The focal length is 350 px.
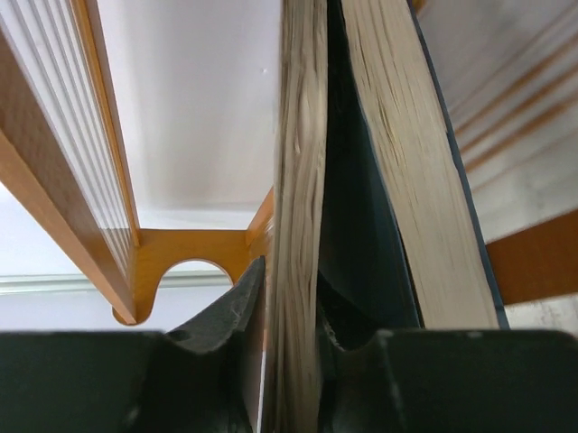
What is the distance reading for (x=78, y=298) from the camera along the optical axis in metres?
0.691

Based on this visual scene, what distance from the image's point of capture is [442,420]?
3.0cm

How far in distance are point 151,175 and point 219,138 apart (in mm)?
95

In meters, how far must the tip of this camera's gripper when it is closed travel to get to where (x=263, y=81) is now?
0.151

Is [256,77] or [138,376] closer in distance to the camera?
[138,376]

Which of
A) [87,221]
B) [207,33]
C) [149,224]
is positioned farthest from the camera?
[149,224]

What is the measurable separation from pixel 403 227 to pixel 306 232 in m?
0.029

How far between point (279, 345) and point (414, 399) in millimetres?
63

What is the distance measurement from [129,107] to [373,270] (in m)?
0.223

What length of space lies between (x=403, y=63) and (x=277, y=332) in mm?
102

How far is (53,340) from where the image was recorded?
0.035 m

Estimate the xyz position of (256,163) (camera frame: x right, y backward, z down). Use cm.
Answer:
(-3.1, -35.2, -5.3)

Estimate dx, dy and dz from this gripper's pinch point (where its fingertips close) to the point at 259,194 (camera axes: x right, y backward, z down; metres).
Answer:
(-0.031, -0.271, -0.048)

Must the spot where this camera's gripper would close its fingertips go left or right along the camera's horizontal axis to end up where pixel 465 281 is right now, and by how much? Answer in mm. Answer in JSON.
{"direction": "right", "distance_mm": 54}

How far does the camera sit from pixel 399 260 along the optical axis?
102 mm

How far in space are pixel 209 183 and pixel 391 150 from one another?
11.74 inches

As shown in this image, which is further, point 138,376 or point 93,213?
point 93,213

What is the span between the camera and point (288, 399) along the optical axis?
8.9cm

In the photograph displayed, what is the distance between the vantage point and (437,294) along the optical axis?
0.099m

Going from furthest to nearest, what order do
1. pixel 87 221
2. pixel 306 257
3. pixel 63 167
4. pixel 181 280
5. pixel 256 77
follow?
pixel 181 280 → pixel 256 77 → pixel 87 221 → pixel 63 167 → pixel 306 257

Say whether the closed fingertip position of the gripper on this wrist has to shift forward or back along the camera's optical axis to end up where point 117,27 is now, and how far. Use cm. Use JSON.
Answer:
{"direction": "forward", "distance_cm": 4.2}

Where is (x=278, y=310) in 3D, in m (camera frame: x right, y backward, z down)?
(-0.002, -0.093, 0.025)

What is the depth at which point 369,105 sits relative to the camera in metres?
0.114

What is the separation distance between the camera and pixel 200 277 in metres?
0.762

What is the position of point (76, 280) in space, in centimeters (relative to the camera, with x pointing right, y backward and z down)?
(-41.1, -68.3, 12.3)

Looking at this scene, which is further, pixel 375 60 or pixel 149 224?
pixel 149 224

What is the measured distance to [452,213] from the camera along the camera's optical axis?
0.109m
